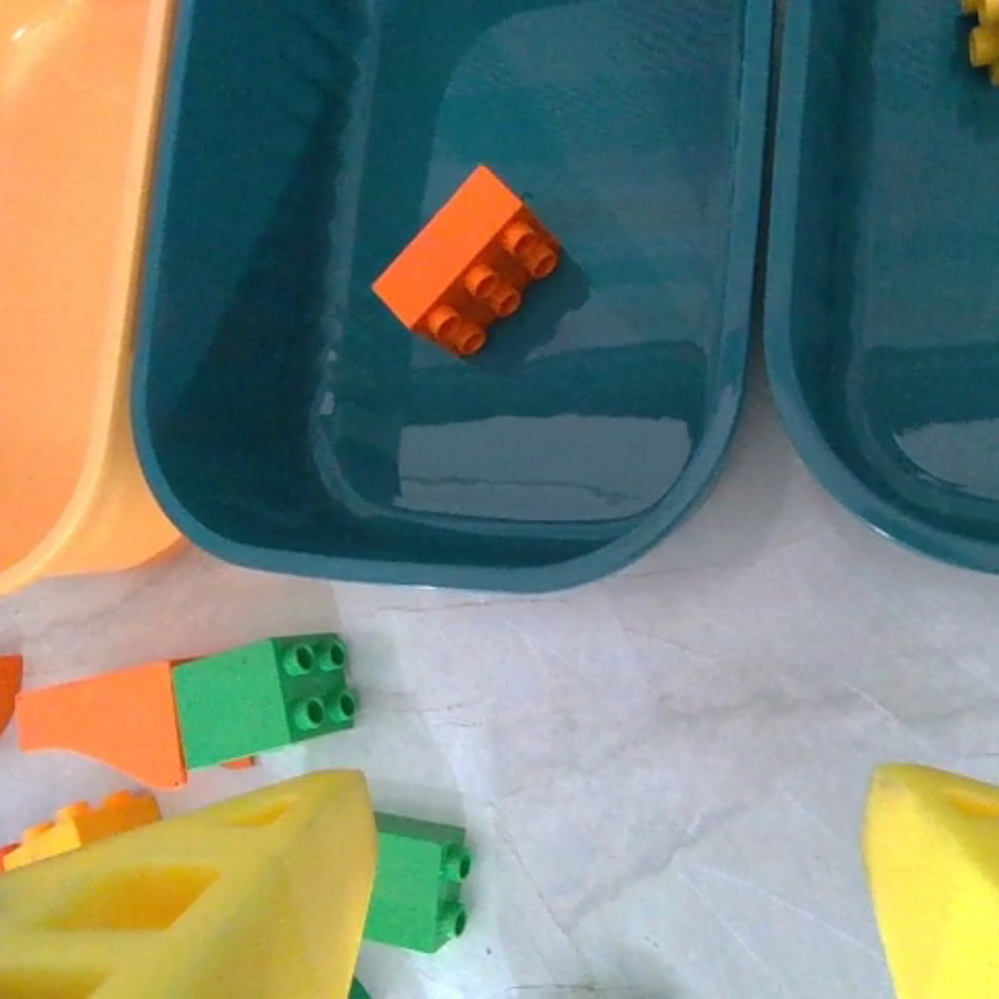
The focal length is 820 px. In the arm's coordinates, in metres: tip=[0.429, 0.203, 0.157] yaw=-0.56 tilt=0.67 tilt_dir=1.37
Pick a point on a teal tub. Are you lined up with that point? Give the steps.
Teal tub: pixel (552, 446)
Going straight down, the gripper lands at: (752, 707)
Offset right in the image ≈ -0.056 m
Offset up in the image ≈ 0.077 m
Image right, in the arm's axes = (cos(yaw), sin(yaw)) = (cos(-0.56), sin(-0.56)) = (0.847, -0.531)
Image up, in the arm's axes = (-sin(yaw), cos(yaw)) = (0.531, 0.847)
Move = offset right * image right + offset up * image up = -0.056 * (0.847, -0.531) + 0.077 * (0.531, 0.847) = (-0.007, 0.095) m
New position = tip + move = (0.429, 0.203) + (-0.007, 0.095) = (0.422, 0.298) m
Length of the move = sqrt((-0.007)^2 + 0.095^2) = 0.095 m
Lined up (within 0.02 m)? 0.095 >= 0.02, so no
